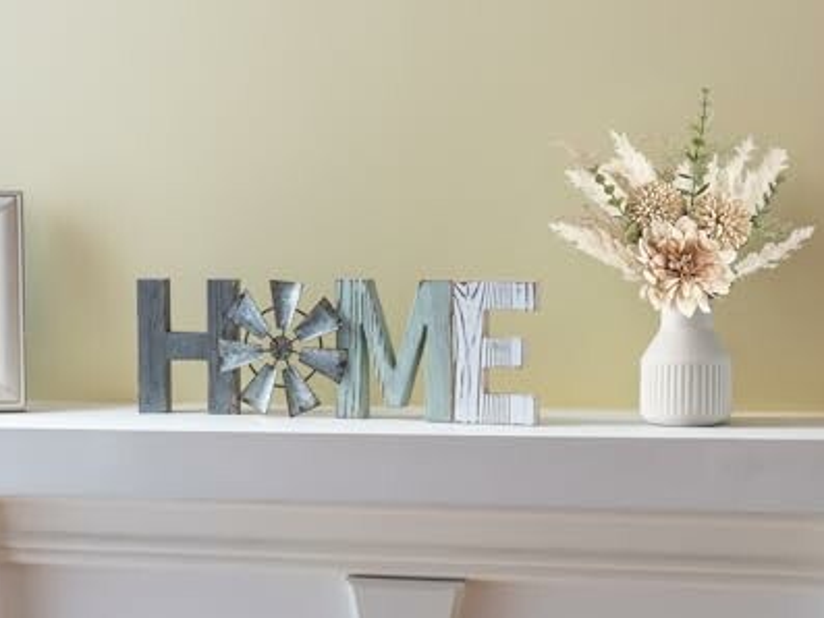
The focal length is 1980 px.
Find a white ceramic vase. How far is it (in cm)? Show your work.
Location: (685, 374)
Opposite edges: (681, 314), (685, 426)
Size in pixels = sqrt((685 - 681)^2 + (426 - 314)^2) = 112 px
Actual size: about 11.0 cm
Distance = focal length * actual size / size in pixels = 1980 * 11.0 / 112 = 194.5 cm
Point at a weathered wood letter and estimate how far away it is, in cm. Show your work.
Location: (488, 353)
Opposite edges: (486, 283), (490, 424)
Size in pixels = sqrt((490 - 486)^2 + (424 - 283)^2) = 141 px
Actual size: about 14.1 cm
Distance = focal length * actual size / size in pixels = 1980 * 14.1 / 141 = 198.0 cm
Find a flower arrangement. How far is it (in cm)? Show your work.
Location: (683, 218)
Opposite edges: (551, 225), (812, 229)
Size in pixels = sqrt((812 - 551)^2 + (229 - 225)^2) = 261 px
Actual size: about 25.9 cm
Distance = focal length * actual size / size in pixels = 1980 * 25.9 / 261 = 196.5 cm
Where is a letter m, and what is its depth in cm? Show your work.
Location: (405, 359)
Opposite edges: (370, 281), (430, 419)
Size in pixels = sqrt((430 - 370)^2 + (419 - 281)^2) = 150 px
Actual size: about 15.5 cm
Distance = focal length * actual size / size in pixels = 1980 * 15.5 / 150 = 204.6 cm
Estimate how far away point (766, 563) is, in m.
1.968
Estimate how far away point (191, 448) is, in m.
1.935
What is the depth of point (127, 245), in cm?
219.3
